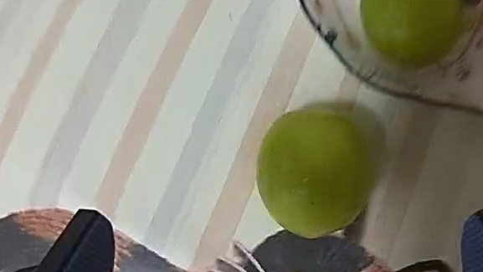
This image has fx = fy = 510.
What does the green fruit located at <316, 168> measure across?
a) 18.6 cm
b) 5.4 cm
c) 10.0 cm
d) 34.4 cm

b

